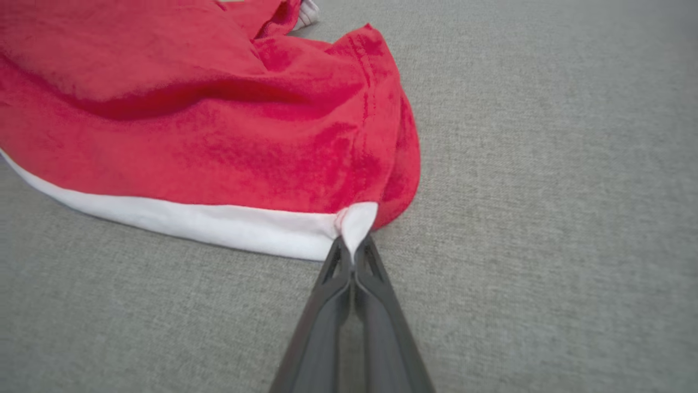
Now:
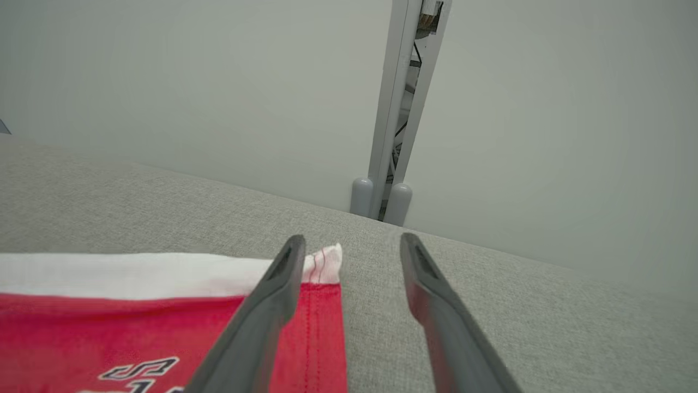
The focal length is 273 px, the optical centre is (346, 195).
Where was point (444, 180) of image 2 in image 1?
out of view
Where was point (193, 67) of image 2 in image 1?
out of view
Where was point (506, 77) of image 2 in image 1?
out of view
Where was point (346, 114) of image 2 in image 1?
out of view
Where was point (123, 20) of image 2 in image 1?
out of view
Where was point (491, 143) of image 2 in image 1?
out of view
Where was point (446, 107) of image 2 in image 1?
out of view
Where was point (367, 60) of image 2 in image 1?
out of view
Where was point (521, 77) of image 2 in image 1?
out of view
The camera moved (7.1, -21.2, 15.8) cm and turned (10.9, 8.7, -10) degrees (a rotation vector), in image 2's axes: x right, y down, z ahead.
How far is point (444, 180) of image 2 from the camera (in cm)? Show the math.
Same point in image 1: out of view, so can't triangulate
Depth ≈ 43.3 cm
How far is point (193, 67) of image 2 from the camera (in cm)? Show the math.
Same point in image 1: out of view, so can't triangulate
Depth ≈ 41.9 cm
